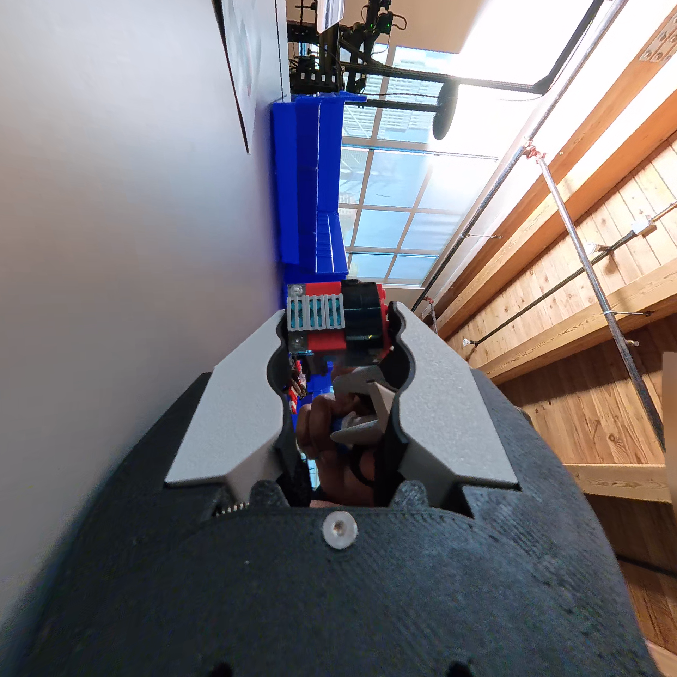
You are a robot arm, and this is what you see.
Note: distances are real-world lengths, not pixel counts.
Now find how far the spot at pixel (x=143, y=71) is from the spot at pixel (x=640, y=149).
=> They're about 342 centimeters apart.
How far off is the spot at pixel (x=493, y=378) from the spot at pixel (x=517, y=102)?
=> The distance is about 285 centimeters.
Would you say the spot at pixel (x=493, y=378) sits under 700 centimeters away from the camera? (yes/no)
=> Yes
